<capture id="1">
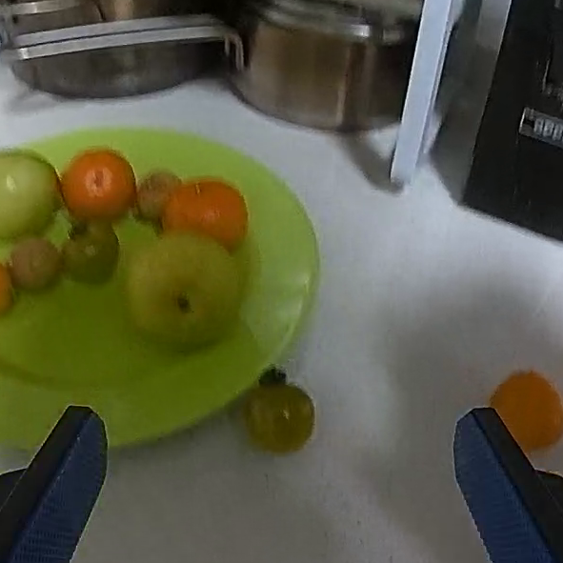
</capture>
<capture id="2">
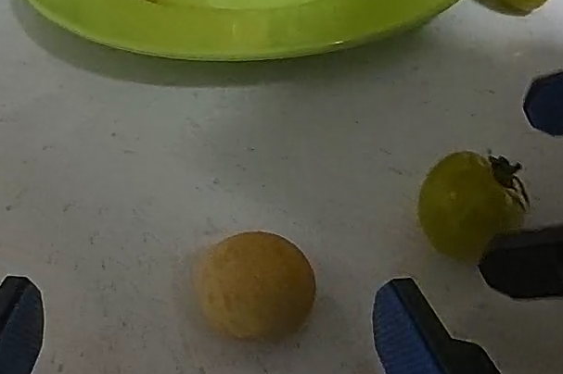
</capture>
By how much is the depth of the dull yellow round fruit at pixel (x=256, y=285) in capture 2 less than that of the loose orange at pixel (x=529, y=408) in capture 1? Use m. 0.095 meters
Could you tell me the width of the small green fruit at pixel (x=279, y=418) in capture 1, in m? Approximately 0.030 meters
